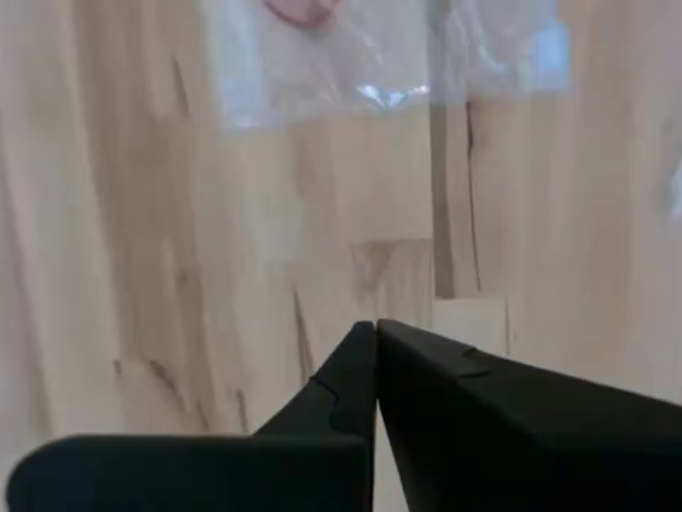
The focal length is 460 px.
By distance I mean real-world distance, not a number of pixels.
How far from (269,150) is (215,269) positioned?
0.220 ft

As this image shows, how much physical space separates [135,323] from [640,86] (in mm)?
269

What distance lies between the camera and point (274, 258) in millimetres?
232

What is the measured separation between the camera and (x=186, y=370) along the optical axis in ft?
0.813

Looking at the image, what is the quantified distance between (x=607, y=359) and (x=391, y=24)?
7.36 inches

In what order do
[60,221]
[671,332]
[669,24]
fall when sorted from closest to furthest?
[669,24], [671,332], [60,221]

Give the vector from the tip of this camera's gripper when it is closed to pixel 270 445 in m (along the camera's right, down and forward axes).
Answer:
(-0.014, -0.004, -0.072)

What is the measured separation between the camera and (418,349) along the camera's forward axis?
8.2cm

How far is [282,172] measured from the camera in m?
0.224

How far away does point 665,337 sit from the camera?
218mm

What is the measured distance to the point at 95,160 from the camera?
0.764 feet

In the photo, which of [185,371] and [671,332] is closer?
[671,332]

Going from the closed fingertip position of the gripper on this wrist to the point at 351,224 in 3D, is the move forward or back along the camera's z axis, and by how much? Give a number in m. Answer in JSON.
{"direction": "forward", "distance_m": 0.116}

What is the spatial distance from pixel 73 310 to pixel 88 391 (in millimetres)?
48

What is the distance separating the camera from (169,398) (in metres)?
0.252

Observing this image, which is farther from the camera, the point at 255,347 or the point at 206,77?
the point at 255,347

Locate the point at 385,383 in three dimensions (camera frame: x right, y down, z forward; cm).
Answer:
(0.8, 2.3, 8.2)

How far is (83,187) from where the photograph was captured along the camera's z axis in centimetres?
23.6

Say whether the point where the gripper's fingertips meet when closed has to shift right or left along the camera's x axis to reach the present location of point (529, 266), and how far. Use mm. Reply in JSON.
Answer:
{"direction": "right", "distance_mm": 81}

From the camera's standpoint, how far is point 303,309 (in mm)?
235

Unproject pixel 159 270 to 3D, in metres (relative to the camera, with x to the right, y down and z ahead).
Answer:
(-0.096, 0.008, 0.240)

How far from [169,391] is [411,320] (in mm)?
138

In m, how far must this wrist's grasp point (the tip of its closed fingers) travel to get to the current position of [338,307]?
0.124

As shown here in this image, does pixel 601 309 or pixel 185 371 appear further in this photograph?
pixel 185 371

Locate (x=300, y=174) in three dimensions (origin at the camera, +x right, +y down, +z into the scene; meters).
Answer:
(-0.020, -0.040, 0.223)

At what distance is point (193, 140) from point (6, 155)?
0.105 metres

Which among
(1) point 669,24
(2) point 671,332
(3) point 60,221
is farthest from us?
(3) point 60,221
